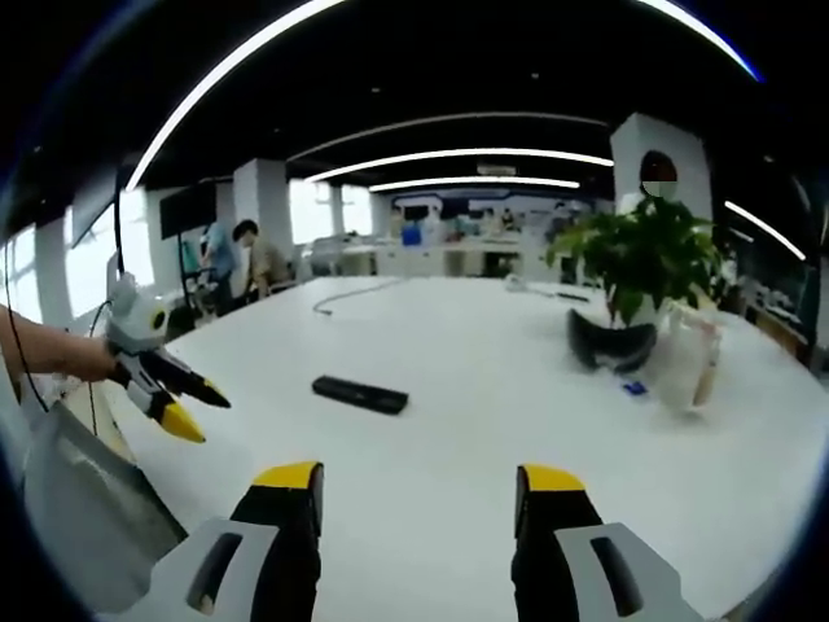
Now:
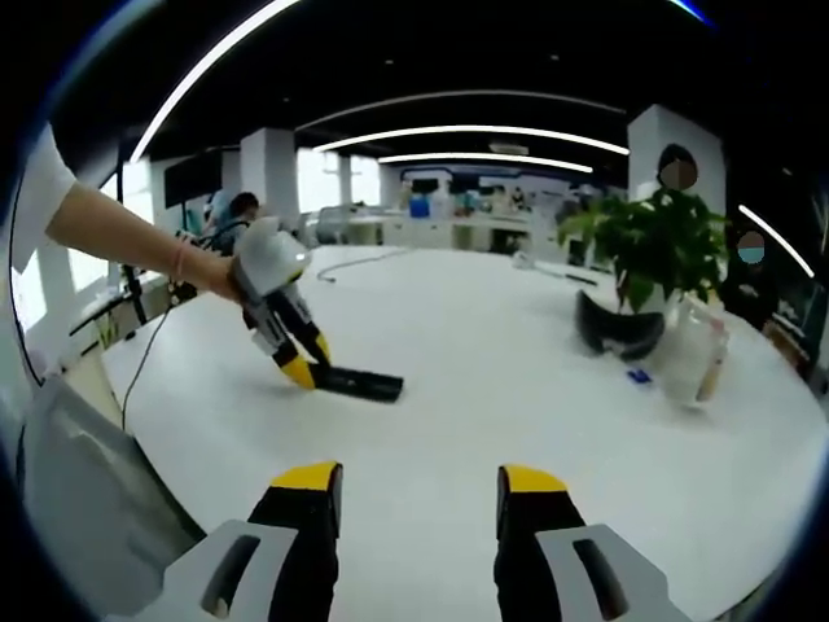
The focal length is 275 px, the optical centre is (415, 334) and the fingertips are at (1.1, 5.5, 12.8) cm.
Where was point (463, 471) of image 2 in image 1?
[465, 481]
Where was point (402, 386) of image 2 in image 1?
[406, 401]
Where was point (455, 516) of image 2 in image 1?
[459, 524]
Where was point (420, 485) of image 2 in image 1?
[425, 494]
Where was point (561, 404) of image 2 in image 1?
[558, 420]
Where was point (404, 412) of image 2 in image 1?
[407, 427]
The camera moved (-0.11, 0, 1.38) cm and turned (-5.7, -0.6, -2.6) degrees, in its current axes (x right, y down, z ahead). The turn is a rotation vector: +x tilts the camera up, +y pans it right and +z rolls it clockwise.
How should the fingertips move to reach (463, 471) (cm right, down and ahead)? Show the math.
Match in image 1: (465, 481)
Lens distortion: too large to triangulate
Estimated depth ≈ 22.5 cm
Right of the camera ≈ 4.3 cm
Down from the camera ≈ 12.3 cm
From the fingertips = (right, down, depth) - fingertips = (4.3, 12.3, 22.5) - (1.1, 5.5, 12.8) = (3.2, 6.8, 9.7) cm
Is that point where the fingertips would close? no
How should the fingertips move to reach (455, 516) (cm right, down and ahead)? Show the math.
Match in image 1: (459, 524)
Lens distortion: too large to triangulate
Estimated depth ≈ 18.4 cm
Right of the camera ≈ 3.2 cm
Down from the camera ≈ 14.5 cm
From the fingertips = (right, down, depth) - fingertips = (3.2, 14.5, 18.4) - (1.1, 5.5, 12.8) = (2.1, 9.0, 5.6) cm
Is that point where the fingertips would close? no
